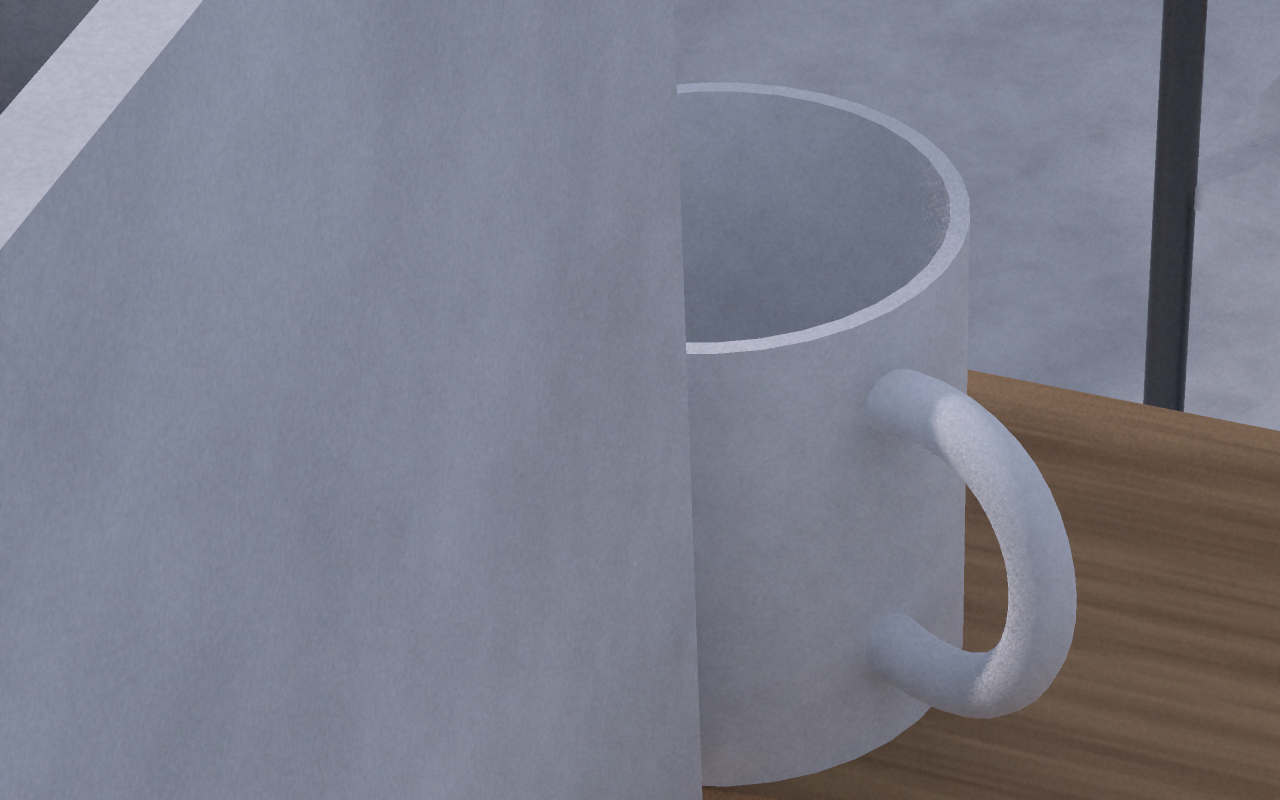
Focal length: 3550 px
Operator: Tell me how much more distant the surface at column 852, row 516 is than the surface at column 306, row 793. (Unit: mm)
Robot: 175
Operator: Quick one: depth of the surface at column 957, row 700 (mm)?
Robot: 536
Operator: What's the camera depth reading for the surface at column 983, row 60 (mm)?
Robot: 2494
